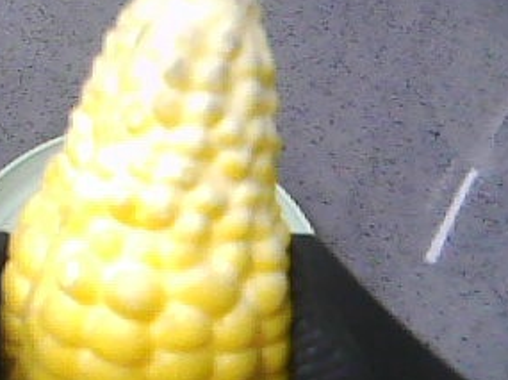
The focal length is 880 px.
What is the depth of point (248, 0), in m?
0.104
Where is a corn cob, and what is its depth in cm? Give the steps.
Pixel: (148, 270)
Edge pixels: (12, 240), (286, 248)
Size in pixels = sqrt((286 - 12)^2 + (248 - 240)^2) = 274 px
Real size ≈ 3.3 cm
Depth = focal length * real size / size in pixels = 880 * 3.3 / 274 = 10.6 cm
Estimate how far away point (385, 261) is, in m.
0.484
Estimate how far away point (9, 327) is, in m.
0.106
